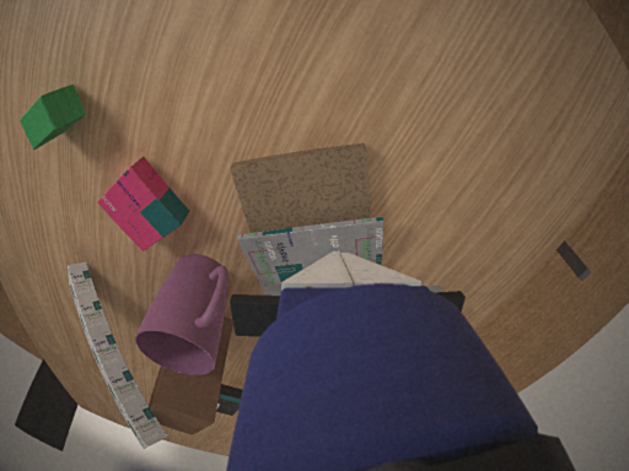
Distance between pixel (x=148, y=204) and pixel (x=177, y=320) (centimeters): 11.1
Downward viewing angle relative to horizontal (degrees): 53
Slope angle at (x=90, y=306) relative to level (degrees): 90
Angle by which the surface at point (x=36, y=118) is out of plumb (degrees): 90
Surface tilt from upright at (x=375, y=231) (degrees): 79
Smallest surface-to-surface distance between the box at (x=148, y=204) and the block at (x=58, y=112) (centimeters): 7.6
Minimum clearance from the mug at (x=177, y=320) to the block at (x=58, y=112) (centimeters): 18.8
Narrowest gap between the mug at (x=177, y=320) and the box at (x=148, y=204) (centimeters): 3.7
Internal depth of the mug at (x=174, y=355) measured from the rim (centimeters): 10.6
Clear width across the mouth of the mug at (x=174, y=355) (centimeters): 8.1
